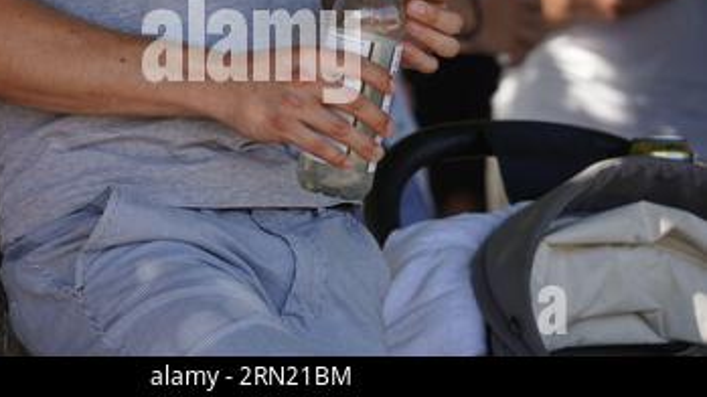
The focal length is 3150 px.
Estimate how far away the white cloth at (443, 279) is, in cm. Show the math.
Edge pixels: (453, 215), (453, 356)
Real size ≈ 22.5 cm
Size in the image = 356 − 215 = 141 px
Depth = focal length × real size / size in the image = 3150 × 22.5 / 141 = 502.7 cm
